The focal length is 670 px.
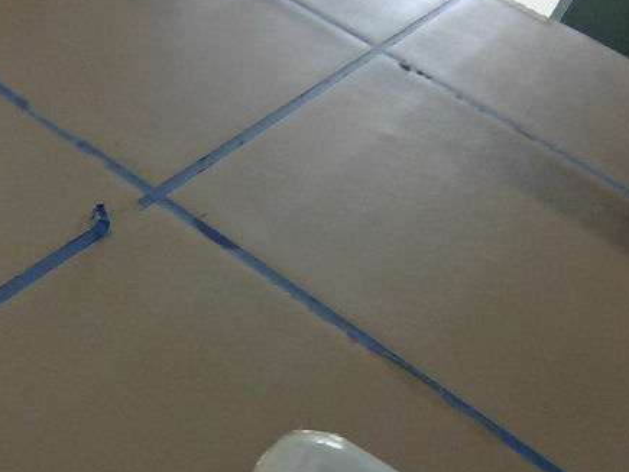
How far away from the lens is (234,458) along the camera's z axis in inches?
14.64

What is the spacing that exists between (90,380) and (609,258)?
0.484 meters

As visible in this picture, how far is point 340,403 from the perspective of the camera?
0.421m

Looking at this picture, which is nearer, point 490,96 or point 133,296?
point 133,296

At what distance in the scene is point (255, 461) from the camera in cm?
37.6

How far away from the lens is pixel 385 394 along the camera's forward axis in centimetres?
43.9

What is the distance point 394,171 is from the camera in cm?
62.7

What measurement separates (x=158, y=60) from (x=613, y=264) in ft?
1.530

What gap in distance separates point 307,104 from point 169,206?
0.219m

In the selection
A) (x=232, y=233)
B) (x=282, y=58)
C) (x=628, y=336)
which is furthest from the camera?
(x=282, y=58)

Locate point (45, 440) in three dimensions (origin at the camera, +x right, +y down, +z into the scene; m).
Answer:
(-0.140, 0.107, 0.344)

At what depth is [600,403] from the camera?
1.628 feet

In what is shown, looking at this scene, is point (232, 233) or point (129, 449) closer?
point (129, 449)

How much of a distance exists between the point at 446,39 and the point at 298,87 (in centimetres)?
29.7

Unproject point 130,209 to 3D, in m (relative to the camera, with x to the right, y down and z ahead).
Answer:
(-0.133, -0.019, 0.484)

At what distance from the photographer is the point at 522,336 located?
522 millimetres

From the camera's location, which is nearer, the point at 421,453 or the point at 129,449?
the point at 129,449

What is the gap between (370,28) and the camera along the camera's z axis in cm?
83.9

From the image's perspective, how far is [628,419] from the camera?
1.623 ft

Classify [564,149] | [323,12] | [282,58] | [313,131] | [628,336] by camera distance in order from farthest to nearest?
1. [323,12]
2. [564,149]
3. [282,58]
4. [313,131]
5. [628,336]

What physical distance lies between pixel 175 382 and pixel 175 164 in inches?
8.01

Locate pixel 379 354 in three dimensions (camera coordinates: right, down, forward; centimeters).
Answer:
(4.4, 8.1, 46.2)

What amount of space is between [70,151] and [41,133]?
2.8cm
